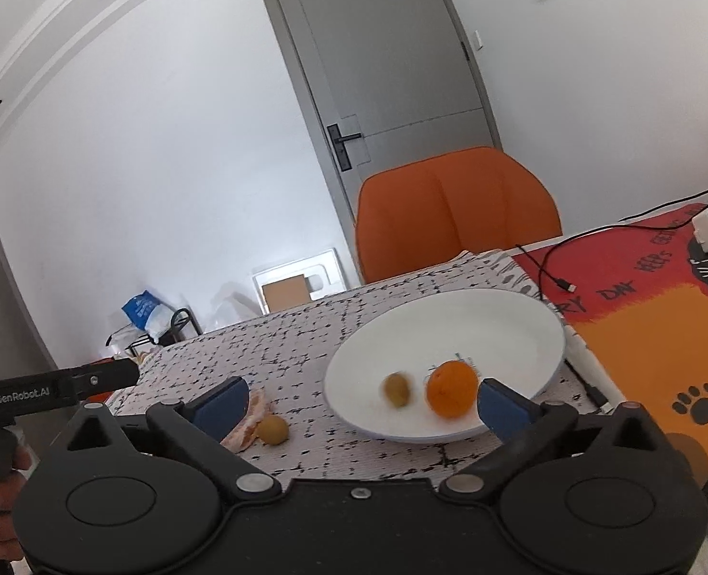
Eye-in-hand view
line length point (226, 218) to point (242, 208) (feet): 0.3
distance between point (269, 282) and point (232, 96) (feet): 3.3
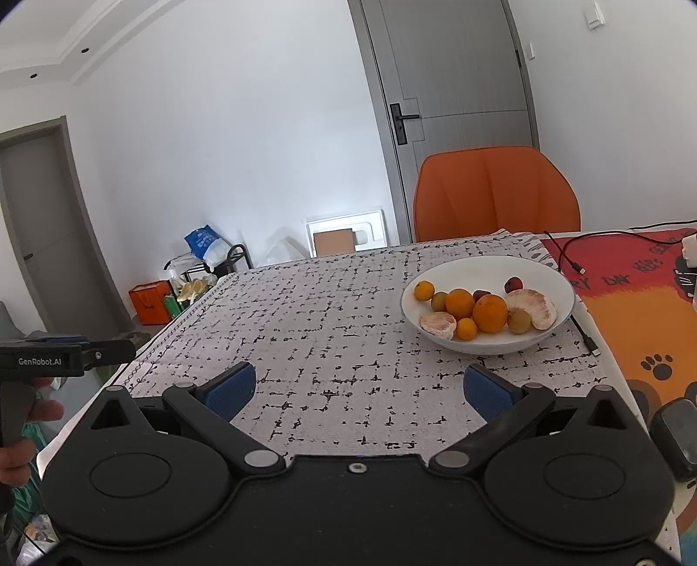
line length point (416, 28) to point (392, 17) (feet): 0.5
distance between point (426, 129) and point (187, 313) (feet): 5.1
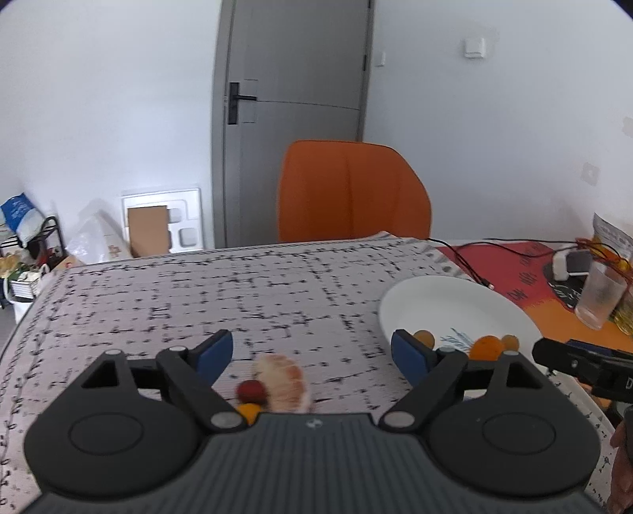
line length point (438, 336) to point (328, 178) (feet): 1.8
distance between point (243, 95) and point (230, 161) (feet): 1.3
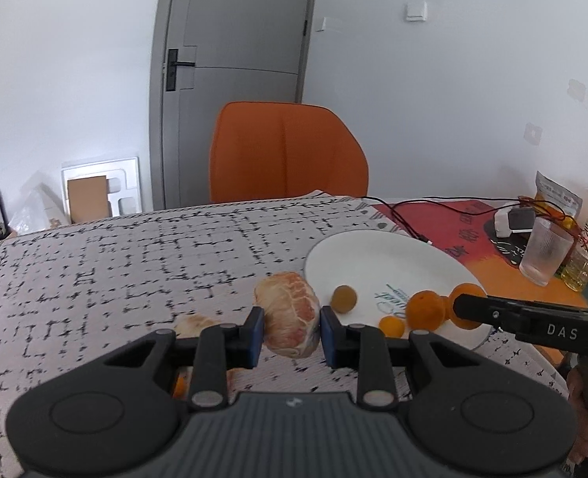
line length point (344, 166) to point (318, 68) (feet): 3.3
distance between point (400, 286) and point (212, 69) (feet): 5.0
